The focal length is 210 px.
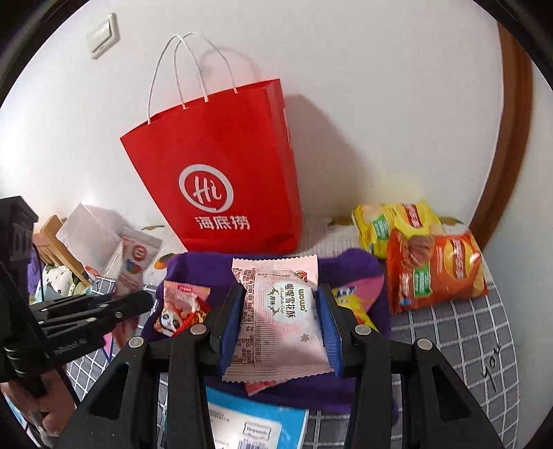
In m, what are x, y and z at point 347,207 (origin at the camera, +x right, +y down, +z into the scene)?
(0.136, -0.057, 0.422)

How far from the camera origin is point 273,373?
8.7cm

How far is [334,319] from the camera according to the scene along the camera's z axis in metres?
0.085

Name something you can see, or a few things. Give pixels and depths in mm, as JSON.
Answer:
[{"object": "purple cloth", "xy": [194, 269], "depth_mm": 357}, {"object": "pale pink packet", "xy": [276, 317], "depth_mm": 100}, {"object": "red bag", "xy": [221, 165], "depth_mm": 247}]

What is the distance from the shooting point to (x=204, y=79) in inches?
10.39

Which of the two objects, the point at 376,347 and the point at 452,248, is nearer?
the point at 376,347

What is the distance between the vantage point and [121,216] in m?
0.509

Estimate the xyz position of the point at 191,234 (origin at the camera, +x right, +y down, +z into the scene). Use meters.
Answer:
(-0.162, -0.002, 0.361)

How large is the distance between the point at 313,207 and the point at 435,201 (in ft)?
0.935

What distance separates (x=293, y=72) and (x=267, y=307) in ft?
1.055

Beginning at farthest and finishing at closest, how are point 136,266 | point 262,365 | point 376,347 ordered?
point 136,266, point 262,365, point 376,347

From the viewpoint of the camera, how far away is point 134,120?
1.008 ft

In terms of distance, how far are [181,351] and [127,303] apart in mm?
111

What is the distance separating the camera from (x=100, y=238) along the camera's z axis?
1.474 feet

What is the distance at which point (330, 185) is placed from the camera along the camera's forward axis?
1.289 ft

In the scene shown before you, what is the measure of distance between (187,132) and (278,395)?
0.333 m

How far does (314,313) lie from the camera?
10.2 cm

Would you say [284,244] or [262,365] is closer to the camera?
[262,365]
